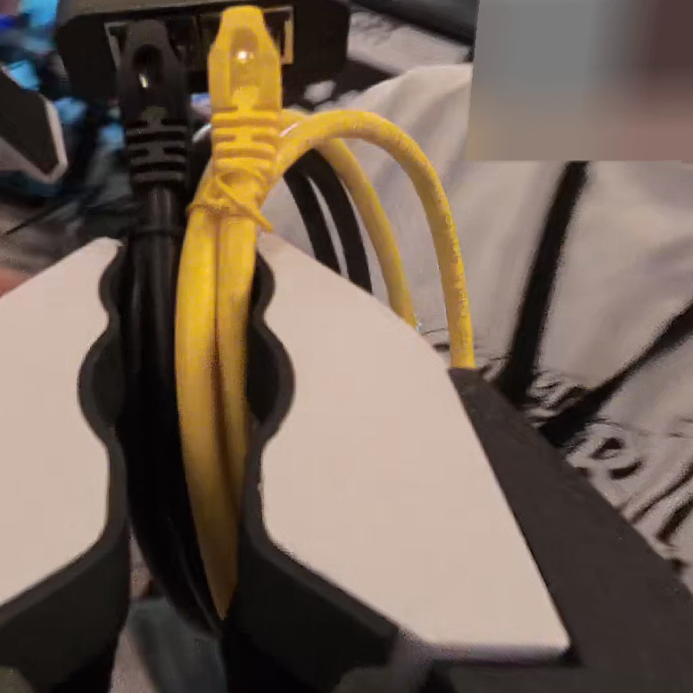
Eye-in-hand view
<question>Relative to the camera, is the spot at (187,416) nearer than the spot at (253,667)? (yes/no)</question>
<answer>Yes</answer>
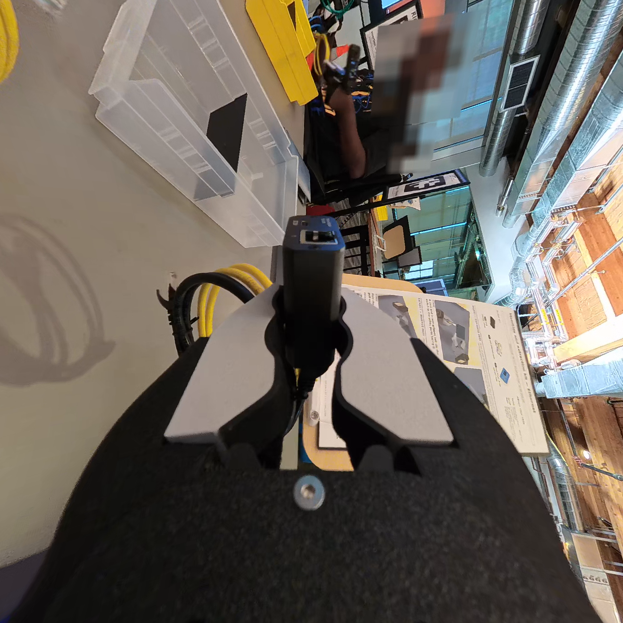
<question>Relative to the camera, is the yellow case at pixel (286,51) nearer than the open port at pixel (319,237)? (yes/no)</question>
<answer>No</answer>
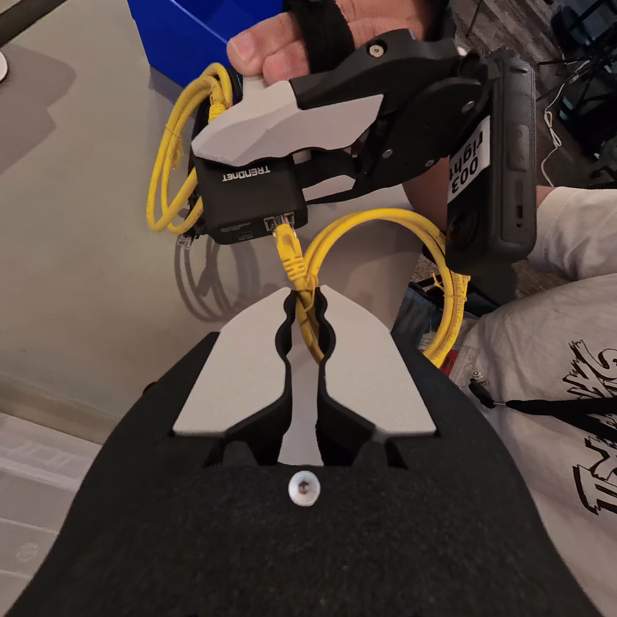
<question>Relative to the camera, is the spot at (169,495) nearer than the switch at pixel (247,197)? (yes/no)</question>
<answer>Yes</answer>
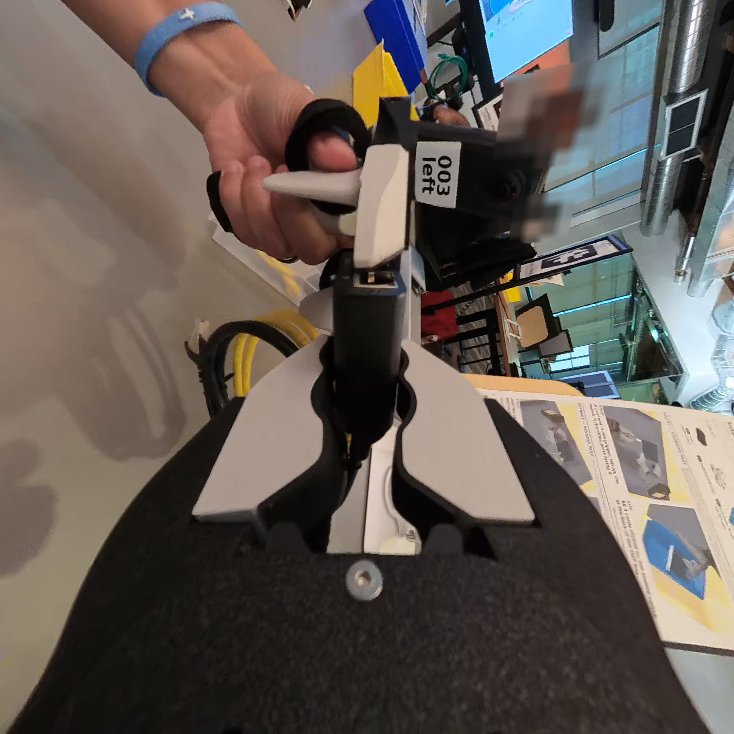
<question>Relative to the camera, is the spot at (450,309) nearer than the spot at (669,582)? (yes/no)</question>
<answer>No</answer>
